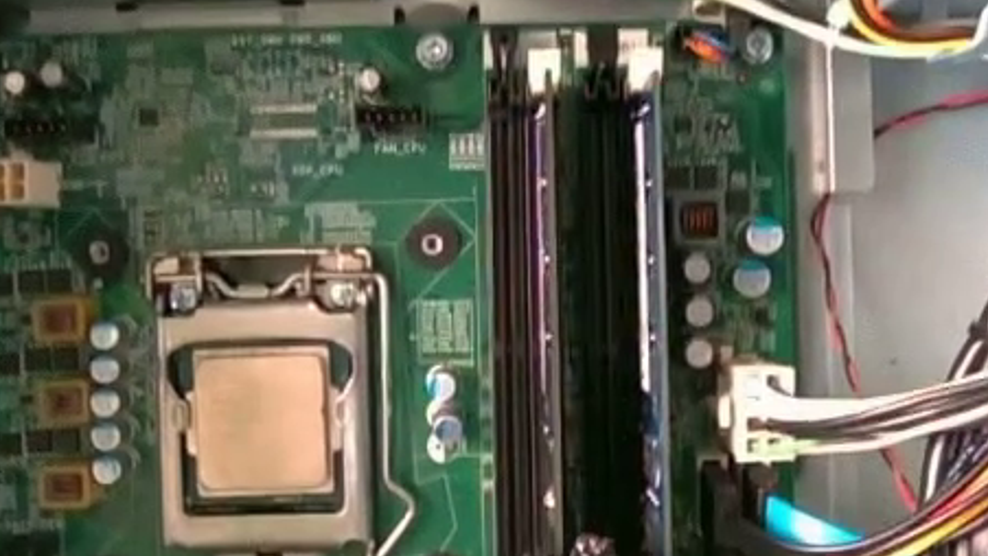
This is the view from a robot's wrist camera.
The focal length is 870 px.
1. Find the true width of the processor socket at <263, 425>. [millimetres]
30 millimetres.
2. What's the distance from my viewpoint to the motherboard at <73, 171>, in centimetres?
19.6 centimetres.
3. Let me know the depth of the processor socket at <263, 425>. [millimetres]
190 millimetres.
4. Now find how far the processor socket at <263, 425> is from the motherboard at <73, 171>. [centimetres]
7.3 centimetres.
